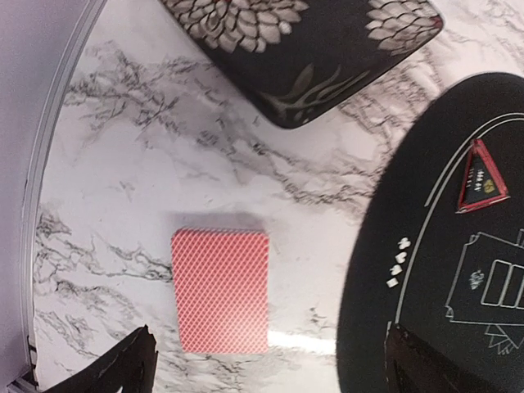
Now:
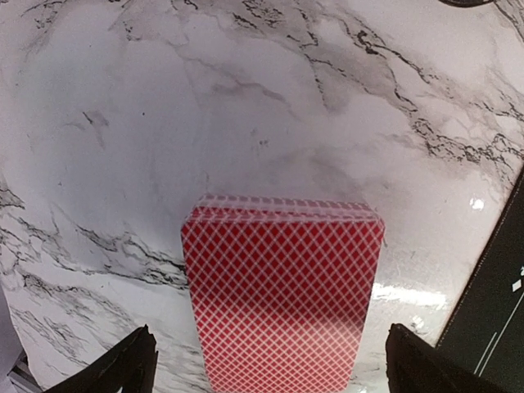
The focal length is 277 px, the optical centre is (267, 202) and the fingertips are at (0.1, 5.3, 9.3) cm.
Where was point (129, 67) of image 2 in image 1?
[147, 161]
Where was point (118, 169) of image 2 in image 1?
[138, 213]
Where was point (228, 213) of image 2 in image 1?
[196, 232]
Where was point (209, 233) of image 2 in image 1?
[186, 244]
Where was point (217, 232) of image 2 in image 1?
[190, 243]
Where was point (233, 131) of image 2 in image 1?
[196, 195]
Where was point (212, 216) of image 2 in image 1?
[189, 234]
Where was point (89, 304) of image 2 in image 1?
[106, 299]
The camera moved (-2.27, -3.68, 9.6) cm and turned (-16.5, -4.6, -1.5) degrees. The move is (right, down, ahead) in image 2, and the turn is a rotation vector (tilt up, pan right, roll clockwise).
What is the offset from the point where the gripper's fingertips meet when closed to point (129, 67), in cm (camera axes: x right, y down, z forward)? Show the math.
Same point in image 1: (147, 161)
Lens distortion: too large to triangulate
Depth: about 8.4 cm
Right of the camera: about -5.0 cm
Down from the camera: about -4.9 cm
From the fingertips = (right, down, depth) - fingertips = (-5.0, -4.9, 8.4) - (0.1, 5.3, 9.3) = (-5.1, -10.2, -0.9) cm
Is that point where the fingertips would close? no
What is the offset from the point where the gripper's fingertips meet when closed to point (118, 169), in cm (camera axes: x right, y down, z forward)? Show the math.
Same point in image 1: (138, 213)
Lens distortion: significant, but it mostly cancels in the depth
With the camera's turn undone = (138, 213) rotated by (16.5, 4.6, 1.5) degrees = (161, 130)
Disparity in x = 161 - 118 = 43 px
Pixels from centre = 161 - 267 = -106 px
Depth = (focal length * move right - pixels from centre * move ahead) / disparity = (277 * (-2.27) - (-106) * 9.6) / 43 = (-628.79 - (-1017.6)) / 43 = 388.81 / 43 = 9.0 cm
Right of the camera: about -5.3 cm
Down from the camera: about -1.2 cm
From the fingertips = (right, down, depth) - fingertips = (-5.3, -1.2, 9.0) - (0.1, 5.3, 9.3) = (-5.4, -6.5, -0.3) cm
Is that point where the fingertips would close? no
